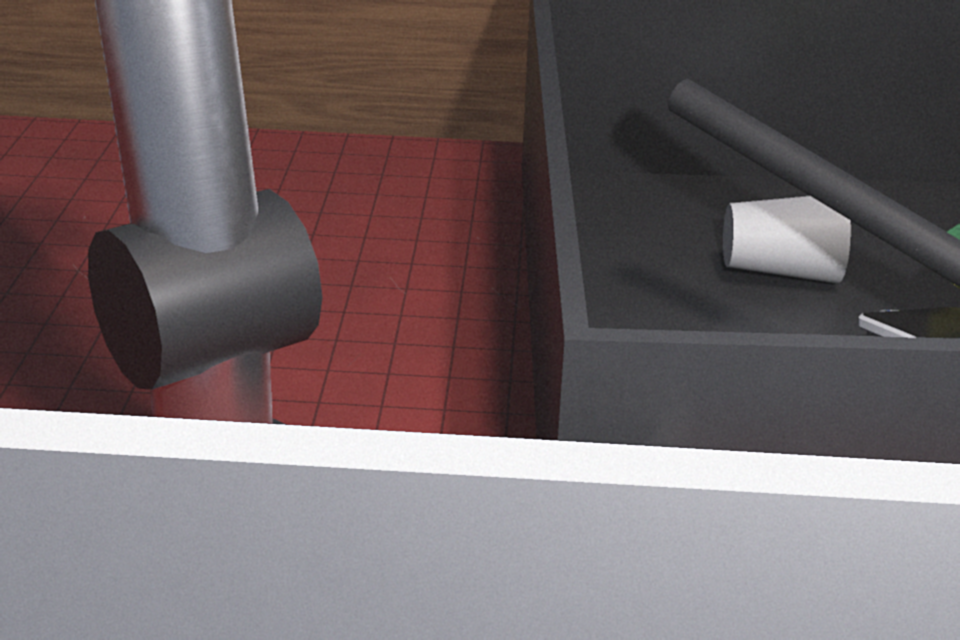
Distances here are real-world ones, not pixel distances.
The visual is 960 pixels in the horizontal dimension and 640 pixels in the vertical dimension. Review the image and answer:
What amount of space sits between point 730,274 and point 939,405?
0.425m

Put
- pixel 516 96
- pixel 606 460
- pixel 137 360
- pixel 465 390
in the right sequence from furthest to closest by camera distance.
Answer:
pixel 516 96 > pixel 465 390 > pixel 137 360 > pixel 606 460

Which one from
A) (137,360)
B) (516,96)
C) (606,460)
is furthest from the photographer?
(516,96)

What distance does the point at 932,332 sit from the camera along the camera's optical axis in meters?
0.922

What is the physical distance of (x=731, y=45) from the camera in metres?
1.291

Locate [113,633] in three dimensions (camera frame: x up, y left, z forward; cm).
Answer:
(-9.9, 11.5, 49.1)

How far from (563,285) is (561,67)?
53.7cm

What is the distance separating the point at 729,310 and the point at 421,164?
346 mm

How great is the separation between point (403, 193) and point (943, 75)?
462mm

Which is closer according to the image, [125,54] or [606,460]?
[606,460]

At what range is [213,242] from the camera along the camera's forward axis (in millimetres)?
796

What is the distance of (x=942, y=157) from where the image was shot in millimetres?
1340

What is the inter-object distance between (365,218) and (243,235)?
1.485 ft

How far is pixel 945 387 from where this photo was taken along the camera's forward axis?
0.764m

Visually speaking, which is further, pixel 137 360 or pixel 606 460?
pixel 137 360

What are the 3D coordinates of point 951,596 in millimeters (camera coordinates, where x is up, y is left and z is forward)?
(-82, -141, 465)

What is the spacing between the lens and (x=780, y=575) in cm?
46.5

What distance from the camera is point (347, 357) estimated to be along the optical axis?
106.4cm

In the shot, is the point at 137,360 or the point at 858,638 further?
the point at 137,360

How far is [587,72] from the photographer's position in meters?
1.303

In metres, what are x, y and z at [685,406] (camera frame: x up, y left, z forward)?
(-0.043, -0.101, 0.769)

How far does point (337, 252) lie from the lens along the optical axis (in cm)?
120.3

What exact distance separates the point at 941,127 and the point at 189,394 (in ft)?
2.512
